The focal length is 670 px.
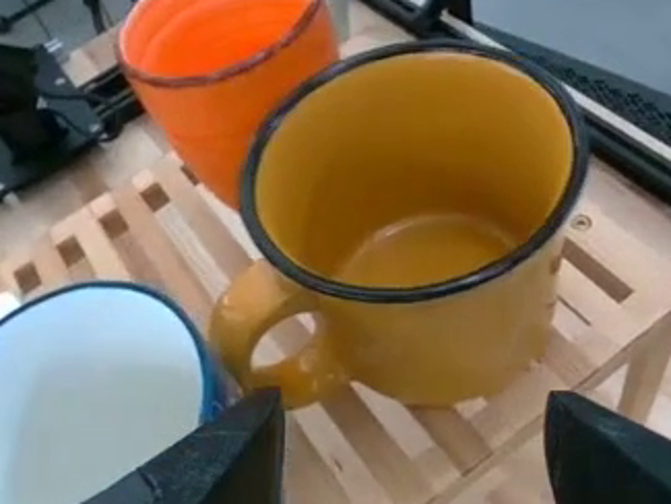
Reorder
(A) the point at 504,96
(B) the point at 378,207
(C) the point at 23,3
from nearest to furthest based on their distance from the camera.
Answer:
(A) the point at 504,96 → (B) the point at 378,207 → (C) the point at 23,3

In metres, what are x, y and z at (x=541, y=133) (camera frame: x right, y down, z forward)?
(0.066, -0.037, 0.214)

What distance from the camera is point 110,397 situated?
0.597 feet

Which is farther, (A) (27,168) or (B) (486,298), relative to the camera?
(A) (27,168)

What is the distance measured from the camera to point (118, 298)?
0.19 metres

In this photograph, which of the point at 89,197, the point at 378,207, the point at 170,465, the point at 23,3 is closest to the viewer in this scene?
the point at 170,465

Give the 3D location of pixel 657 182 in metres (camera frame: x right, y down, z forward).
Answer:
(0.252, -0.054, 0.519)

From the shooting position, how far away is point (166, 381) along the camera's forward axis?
0.585 ft

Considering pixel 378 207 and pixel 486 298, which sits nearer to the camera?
pixel 486 298

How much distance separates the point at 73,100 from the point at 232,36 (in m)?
0.49

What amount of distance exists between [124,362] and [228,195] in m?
0.14

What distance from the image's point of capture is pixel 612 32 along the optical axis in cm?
198.6

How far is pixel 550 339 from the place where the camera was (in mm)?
273

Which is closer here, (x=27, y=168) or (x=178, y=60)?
(x=178, y=60)

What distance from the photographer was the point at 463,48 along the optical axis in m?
0.23

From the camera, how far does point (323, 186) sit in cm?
24.9

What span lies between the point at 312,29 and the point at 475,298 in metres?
0.13

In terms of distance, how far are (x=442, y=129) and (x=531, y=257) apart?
0.274ft

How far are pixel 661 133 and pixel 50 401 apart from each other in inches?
34.41

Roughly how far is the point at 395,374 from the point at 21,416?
0.389 ft

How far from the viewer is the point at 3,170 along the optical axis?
0.69 meters

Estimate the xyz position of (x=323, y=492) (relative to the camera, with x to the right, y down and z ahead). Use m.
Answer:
(-0.005, 0.097, 0.264)

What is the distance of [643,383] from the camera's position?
33.5 centimetres
